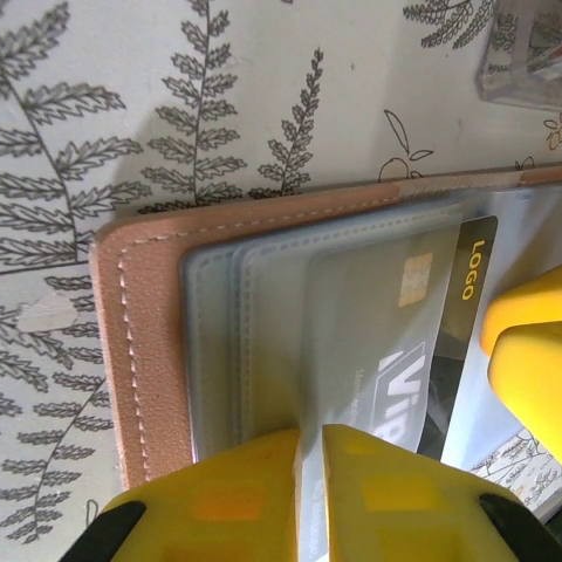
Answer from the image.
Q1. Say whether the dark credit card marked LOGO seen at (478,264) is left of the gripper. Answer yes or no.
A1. no

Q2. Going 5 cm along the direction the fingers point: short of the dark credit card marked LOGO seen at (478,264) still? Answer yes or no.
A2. no

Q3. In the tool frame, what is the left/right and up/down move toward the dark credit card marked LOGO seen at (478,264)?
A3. 4.3 cm to the right / 2.5 cm up

